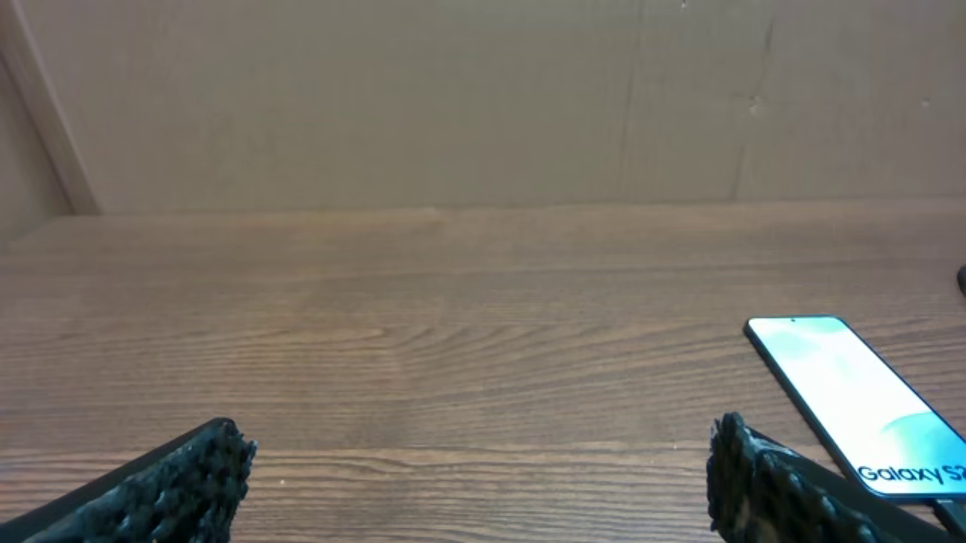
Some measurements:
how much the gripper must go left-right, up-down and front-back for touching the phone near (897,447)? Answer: I'd say 239 mm right, 142 mm down and 137 mm forward.
